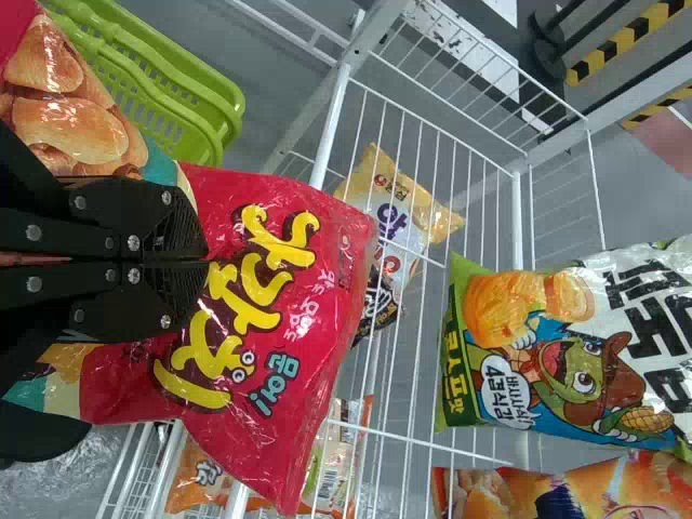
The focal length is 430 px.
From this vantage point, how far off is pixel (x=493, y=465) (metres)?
Around 0.368 m.
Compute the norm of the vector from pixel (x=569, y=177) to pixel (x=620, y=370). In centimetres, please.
My estimate is 246.2 cm.
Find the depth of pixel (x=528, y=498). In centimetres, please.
The camera is 28.8 cm from pixel (x=528, y=498).
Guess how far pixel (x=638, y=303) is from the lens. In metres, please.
Pixel (x=638, y=303) sits about 0.287 m away.
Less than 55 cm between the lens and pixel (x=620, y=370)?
Yep.
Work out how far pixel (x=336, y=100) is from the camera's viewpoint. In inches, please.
About 16.0 in from the camera.
